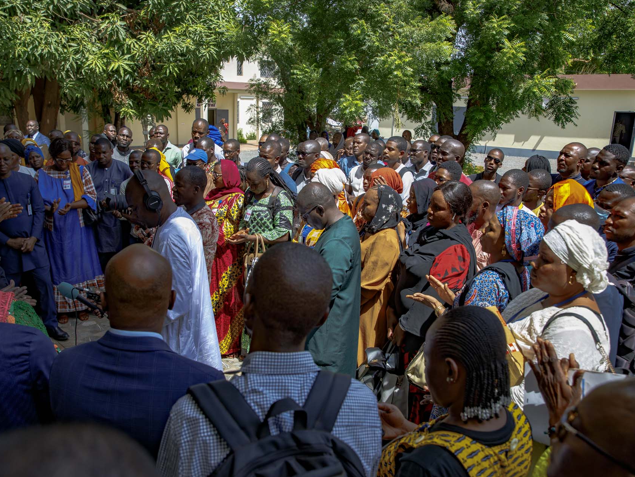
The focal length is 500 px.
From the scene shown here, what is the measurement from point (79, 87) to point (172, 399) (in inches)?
474

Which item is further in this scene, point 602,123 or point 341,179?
point 602,123

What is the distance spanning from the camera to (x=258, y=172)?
192 inches

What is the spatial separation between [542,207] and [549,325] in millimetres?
3261

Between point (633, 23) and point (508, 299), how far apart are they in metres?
11.0

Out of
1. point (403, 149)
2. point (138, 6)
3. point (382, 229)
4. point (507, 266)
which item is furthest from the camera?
point (138, 6)

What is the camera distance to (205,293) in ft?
11.2

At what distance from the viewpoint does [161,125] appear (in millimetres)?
9946

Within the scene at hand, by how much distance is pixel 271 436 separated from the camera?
1.34 m

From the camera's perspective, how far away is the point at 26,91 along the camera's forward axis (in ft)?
46.1

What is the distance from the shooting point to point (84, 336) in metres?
5.71

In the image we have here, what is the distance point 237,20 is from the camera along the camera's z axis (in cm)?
1211

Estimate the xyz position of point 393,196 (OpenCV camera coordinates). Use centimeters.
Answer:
(64, -35, 423)

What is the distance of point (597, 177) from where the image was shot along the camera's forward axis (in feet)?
21.7

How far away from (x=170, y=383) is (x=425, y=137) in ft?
41.1

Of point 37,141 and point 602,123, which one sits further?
point 602,123

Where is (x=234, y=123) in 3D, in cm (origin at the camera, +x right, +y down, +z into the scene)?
(-554, -770, 3366)

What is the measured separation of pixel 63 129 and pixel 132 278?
21.1 metres

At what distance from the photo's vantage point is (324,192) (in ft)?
12.3

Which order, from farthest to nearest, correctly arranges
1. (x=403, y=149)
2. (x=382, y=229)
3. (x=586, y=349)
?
(x=403, y=149)
(x=382, y=229)
(x=586, y=349)

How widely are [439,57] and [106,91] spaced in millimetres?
8463

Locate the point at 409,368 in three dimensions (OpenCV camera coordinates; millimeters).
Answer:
(479, 678, 2624)

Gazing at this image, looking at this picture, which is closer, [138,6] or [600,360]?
[600,360]
